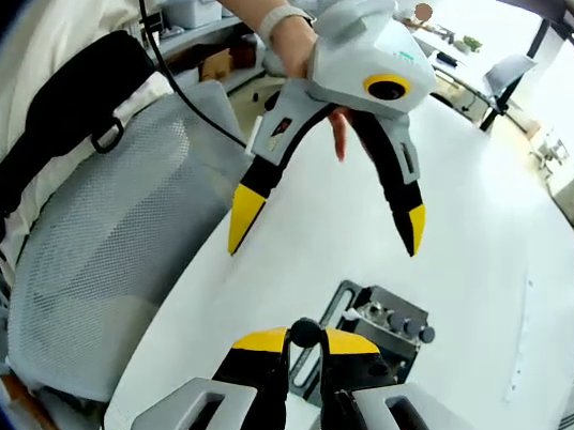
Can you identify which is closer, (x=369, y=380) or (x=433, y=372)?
(x=369, y=380)

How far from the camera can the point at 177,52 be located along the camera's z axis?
3.655 feet

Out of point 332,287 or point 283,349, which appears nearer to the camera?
point 283,349

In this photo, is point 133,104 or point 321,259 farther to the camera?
point 321,259

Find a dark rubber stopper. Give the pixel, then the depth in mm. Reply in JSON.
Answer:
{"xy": [303, 329], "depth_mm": 116}

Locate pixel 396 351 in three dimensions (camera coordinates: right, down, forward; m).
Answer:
(0.112, 0.142, 0.185)

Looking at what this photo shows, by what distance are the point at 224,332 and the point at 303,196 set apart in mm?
207

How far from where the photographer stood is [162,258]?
10.38 inches

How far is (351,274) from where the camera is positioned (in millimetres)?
268

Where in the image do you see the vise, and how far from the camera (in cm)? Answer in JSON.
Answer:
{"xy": [381, 327], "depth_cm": 19.6}

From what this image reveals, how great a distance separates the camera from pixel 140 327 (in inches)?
9.22

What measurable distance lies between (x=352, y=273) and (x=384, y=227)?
87 millimetres

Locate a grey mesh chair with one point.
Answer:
(109,259)

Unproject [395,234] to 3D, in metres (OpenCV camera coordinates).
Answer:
(0.155, 0.028, 0.298)

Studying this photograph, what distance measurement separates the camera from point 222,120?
0.260 meters

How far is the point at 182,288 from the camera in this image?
247 mm

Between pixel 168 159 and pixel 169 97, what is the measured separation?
76mm

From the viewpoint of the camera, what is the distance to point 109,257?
204 mm

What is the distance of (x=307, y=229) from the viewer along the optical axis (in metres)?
0.295

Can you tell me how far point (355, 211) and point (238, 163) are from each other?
7.05 inches
